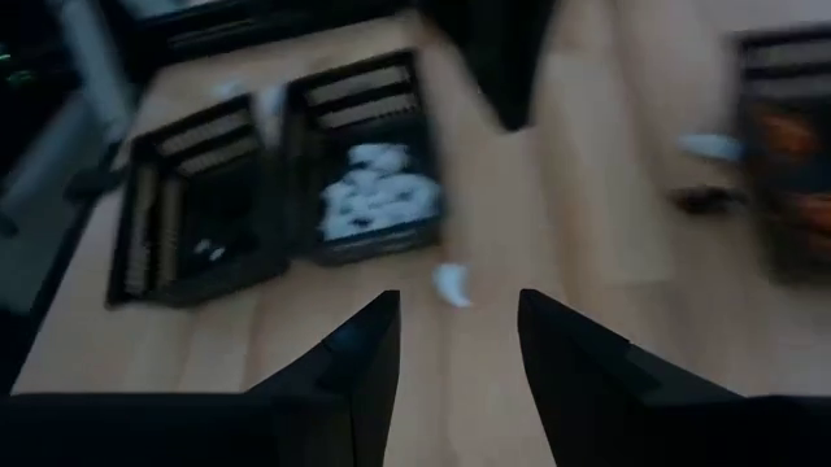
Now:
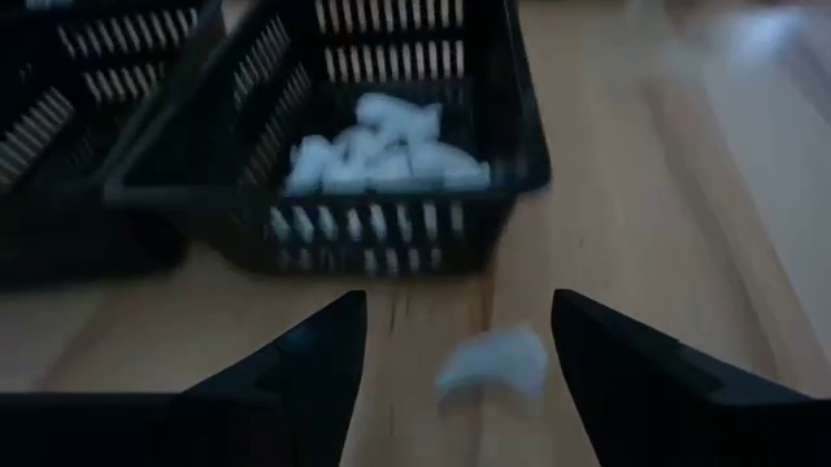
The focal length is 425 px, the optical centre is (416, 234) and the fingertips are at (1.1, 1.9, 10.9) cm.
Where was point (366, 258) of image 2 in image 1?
[381, 248]
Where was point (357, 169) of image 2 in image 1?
[364, 198]
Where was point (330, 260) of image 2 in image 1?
[363, 252]
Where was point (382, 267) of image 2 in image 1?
[389, 250]
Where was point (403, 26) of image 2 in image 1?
[366, 91]
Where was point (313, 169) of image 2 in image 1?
[340, 203]
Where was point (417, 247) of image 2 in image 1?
[404, 240]
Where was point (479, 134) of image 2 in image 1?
[426, 157]
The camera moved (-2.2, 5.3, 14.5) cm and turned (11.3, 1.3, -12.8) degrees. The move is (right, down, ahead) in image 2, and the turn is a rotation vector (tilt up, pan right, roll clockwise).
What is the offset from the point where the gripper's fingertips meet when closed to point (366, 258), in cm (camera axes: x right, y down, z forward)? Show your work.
In image 1: (381, 248)
Lens distortion: small
Corrected for the turn = (381, 248) rotated by (-11.3, -1.3, 12.8) degrees = (359, 323)
Parallax in y = 323 - 258 = 65 px
Pixels from centre = 323 - 234 = 89 px
Depth = (focal length × move down - pixels from centre × move ahead) / parallax = (425 × 5.3 - 89 × 14.5) / 65 = (2252.5 - 1290.5) / 65 = 962 / 65 = 14.8 cm
Right of the camera = (x - centre x) × depth / focal length = (366 - 416) × 14.8 / 425 = -1.7 cm
Down from the camera = (y - centre y) × depth / focal length = (258 - 234) × 14.8 / 425 = 0.8 cm
Offset = (right, down, depth) - fingertips = (-1.7, 0.8, 14.8) - (1.1, 1.9, 10.9) = (-2.8, -1.1, 3.9) cm
Between the fingers? no
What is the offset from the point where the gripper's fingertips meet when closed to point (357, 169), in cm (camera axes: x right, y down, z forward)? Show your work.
In image 1: (364, 198)
Lens distortion: small
Corrected for the turn = (364, 198) rotated by (-11.3, -1.3, 12.8) degrees = (354, 270)
Parallax in y = 270 - 169 = 101 px
Pixels from centre = 270 - 234 = 36 px
Depth = (focal length × move down - pixels from centre × move ahead) / parallax = (425 × 5.3 - 36 × 14.5) / 101 = (2252.5 - 522) / 101 = 1730.5 / 101 = 17.1 cm
Right of the camera = (x - centre x) × depth / focal length = (357 - 416) × 17.1 / 425 = -2.4 cm
Down from the camera = (y - centre y) × depth / focal length = (169 - 234) × 17.1 / 425 = -2.6 cm
Offset = (right, down, depth) - fingertips = (-2.4, -2.6, 17.1) - (1.1, 1.9, 10.9) = (-3.5, -4.5, 6.2) cm
Between the fingers? no
